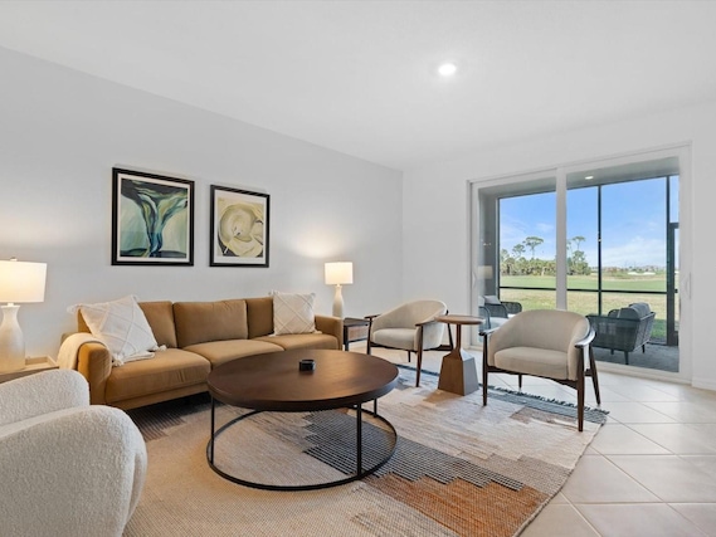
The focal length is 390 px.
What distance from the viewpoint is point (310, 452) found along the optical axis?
2.30 m

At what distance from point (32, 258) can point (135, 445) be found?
2323mm

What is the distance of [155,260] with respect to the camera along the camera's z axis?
11.5ft

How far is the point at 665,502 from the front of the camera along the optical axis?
1.81 meters

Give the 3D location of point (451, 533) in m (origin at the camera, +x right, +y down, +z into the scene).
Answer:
(0.38, 1.10, 1.60)

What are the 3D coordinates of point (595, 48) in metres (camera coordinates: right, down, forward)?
(1.66, -1.54, 2.69)

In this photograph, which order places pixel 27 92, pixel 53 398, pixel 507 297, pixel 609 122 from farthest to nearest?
pixel 507 297 > pixel 609 122 > pixel 27 92 > pixel 53 398

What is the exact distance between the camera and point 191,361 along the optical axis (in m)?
2.84

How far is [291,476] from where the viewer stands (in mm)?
2038

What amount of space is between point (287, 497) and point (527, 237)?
4.20 m

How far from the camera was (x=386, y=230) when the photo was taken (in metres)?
5.84

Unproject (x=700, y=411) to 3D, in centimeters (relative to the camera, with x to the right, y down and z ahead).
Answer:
(263, 110, 296)

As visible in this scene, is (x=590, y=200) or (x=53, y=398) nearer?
(x=53, y=398)

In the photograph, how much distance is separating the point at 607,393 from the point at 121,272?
4.36 metres

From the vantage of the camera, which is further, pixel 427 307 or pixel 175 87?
pixel 427 307

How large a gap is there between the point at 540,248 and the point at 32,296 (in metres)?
4.91

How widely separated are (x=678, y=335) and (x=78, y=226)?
5521 millimetres

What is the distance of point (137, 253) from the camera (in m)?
3.41

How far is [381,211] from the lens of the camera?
5.76 metres

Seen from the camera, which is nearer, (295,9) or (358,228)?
(295,9)

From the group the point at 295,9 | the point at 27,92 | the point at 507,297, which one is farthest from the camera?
the point at 507,297

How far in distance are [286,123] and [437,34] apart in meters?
2.06

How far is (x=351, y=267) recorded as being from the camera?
4689mm
